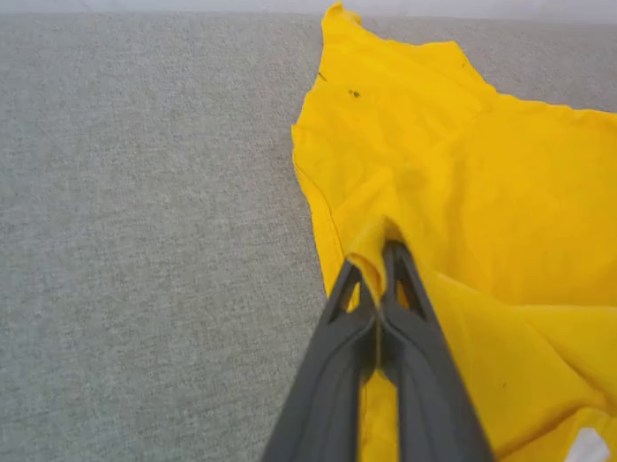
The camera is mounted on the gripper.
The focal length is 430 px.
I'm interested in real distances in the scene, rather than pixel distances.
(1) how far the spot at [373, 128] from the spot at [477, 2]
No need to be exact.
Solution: A straight line from the spot at [373, 128] to the spot at [477, 2] would be 0.39 m long.
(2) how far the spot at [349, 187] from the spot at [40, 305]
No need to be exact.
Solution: A straight line from the spot at [349, 187] to the spot at [40, 305] would be 0.15 m long.
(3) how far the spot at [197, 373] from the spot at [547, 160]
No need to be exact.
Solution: A straight line from the spot at [197, 373] to the spot at [547, 160] would be 0.26 m long.
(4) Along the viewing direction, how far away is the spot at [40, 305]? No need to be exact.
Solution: The range from the camera to the spot at [40, 305] is 0.21 m.
